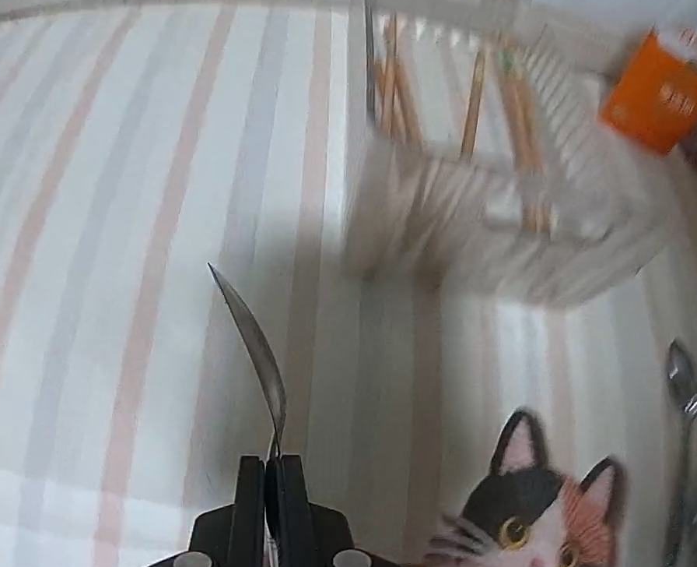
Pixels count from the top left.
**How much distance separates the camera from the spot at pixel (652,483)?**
0.240 metres.

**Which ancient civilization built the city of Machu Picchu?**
The Inca civilization.

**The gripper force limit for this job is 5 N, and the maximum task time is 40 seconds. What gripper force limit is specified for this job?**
5 N.

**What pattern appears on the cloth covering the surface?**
Stripes.

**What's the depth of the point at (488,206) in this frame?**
0.177 metres.

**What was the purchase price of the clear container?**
The photo cannot show that.

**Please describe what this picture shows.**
A black gripper holds a thin, curved metal utensil above a striped cloth, with a clear container of slender sticks, an orange packet, a cat-shaped item and another metal utensil nearby.

